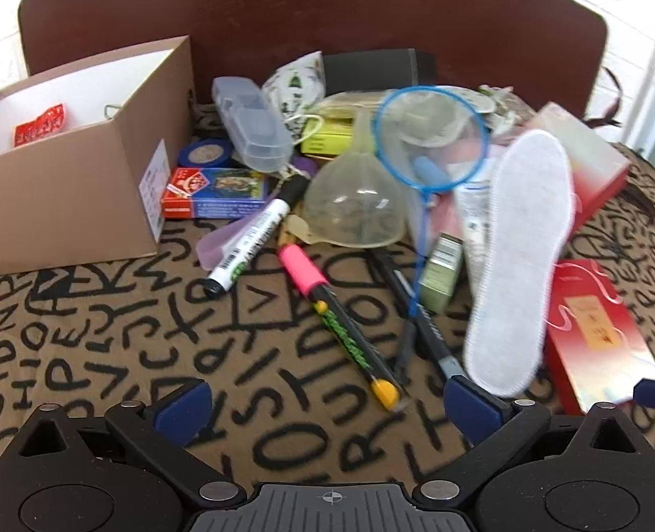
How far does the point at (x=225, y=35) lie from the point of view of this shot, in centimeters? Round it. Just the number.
39
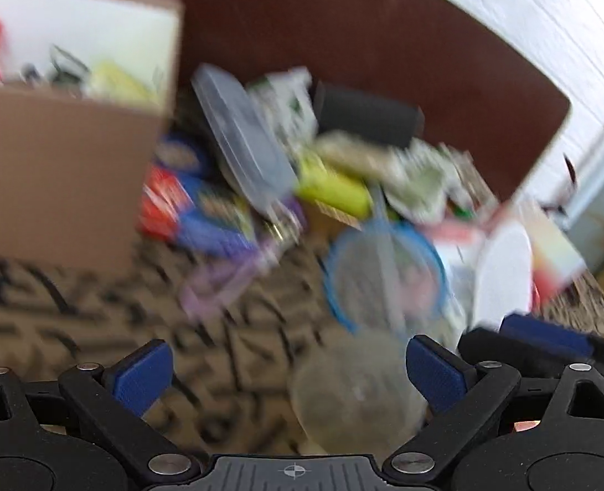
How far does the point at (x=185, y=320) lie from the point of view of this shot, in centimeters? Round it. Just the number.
25
